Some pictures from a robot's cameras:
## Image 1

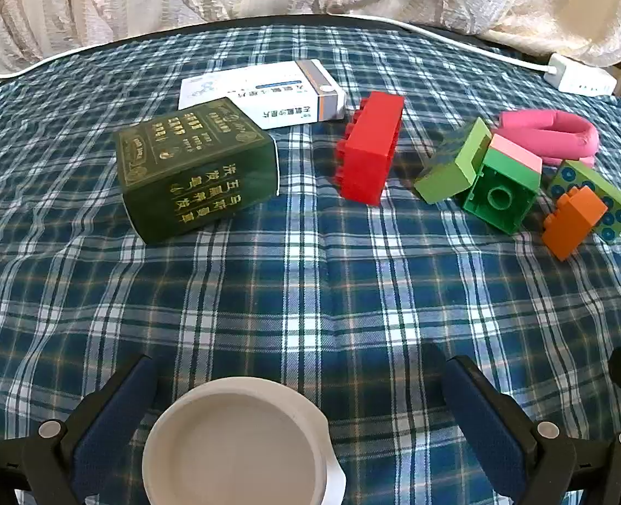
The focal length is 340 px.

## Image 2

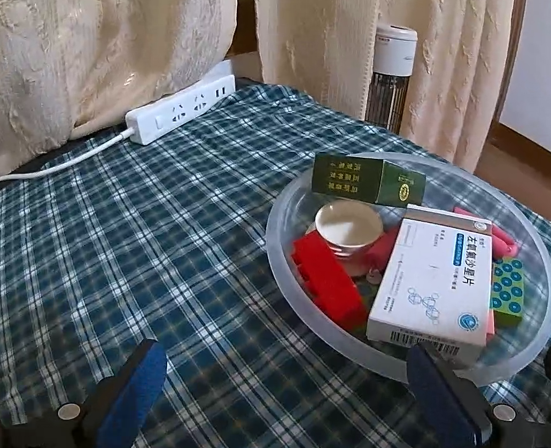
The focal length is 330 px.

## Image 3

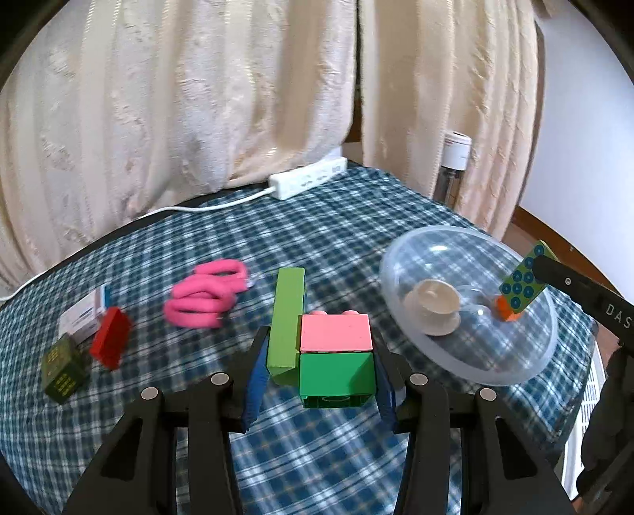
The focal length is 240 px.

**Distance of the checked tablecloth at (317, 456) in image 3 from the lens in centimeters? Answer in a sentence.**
The estimated depth of the checked tablecloth at (317, 456) in image 3 from the camera is 13.9 cm.

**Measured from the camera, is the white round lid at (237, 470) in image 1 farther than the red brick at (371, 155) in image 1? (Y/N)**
N

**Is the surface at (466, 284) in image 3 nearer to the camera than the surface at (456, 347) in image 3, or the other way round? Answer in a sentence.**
Of the surface at (466, 284) in image 3 and the surface at (456, 347) in image 3, the one nearer the lens is the surface at (456, 347) in image 3.

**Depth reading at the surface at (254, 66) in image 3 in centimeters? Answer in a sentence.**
From where the picture was taken, the surface at (254, 66) in image 3 is about 33.2 cm away.

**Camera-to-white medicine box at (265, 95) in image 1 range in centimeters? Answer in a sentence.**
The white medicine box at (265, 95) in image 1 lies at roughly 18.6 cm from the camera.

